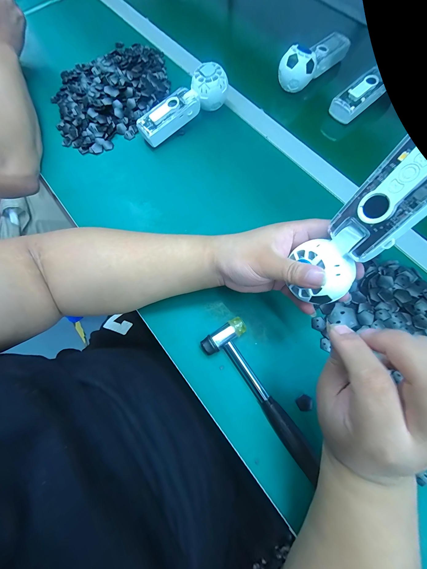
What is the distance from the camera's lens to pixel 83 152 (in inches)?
16.07

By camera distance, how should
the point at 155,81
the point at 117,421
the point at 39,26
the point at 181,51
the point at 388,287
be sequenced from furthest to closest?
1. the point at 181,51
2. the point at 39,26
3. the point at 155,81
4. the point at 388,287
5. the point at 117,421

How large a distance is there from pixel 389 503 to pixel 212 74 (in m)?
0.559

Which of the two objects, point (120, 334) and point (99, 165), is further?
point (120, 334)

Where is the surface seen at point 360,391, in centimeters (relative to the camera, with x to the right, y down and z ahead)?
(8.4, 6.1, 13.0)

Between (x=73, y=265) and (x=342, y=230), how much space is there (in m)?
0.282

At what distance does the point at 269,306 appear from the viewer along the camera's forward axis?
1.001ft

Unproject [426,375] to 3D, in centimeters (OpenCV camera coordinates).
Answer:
(10.9, 4.7, 11.6)

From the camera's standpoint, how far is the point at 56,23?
0.551 m

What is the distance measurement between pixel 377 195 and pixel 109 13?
85.6 centimetres

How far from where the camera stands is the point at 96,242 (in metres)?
0.268

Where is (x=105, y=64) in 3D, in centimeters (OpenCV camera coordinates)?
(-20.8, -42.2, 43.7)

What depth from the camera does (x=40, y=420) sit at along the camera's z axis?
17.3 centimetres

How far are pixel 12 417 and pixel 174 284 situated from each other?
17.5cm

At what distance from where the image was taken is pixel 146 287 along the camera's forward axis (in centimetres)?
27.2

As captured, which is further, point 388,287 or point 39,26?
point 39,26

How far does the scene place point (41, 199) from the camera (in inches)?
22.17

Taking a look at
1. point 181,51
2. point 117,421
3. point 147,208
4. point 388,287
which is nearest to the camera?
point 117,421

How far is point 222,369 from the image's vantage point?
292 mm

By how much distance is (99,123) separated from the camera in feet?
1.342

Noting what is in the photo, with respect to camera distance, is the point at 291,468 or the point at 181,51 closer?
the point at 291,468

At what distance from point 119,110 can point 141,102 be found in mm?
44

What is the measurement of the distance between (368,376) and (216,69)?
48.0 centimetres
